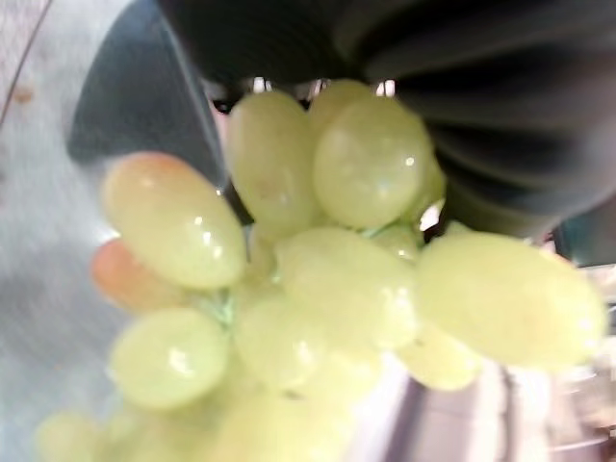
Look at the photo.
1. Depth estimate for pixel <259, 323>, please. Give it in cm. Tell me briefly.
Looking through the camera, pixel <259, 323> is about 6.7 centimeters away.
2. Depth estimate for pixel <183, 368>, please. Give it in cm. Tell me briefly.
Looking through the camera, pixel <183, 368> is about 6.4 centimeters away.
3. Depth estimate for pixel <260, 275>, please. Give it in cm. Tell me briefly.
Looking through the camera, pixel <260, 275> is about 7.1 centimeters away.
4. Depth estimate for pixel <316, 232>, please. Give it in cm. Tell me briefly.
Looking through the camera, pixel <316, 232> is about 6.5 centimeters away.
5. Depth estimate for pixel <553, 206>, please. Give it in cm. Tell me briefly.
Looking through the camera, pixel <553, 206> is about 4.5 centimeters away.
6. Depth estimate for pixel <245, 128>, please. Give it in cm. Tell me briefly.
Looking through the camera, pixel <245, 128> is about 6.5 centimeters away.
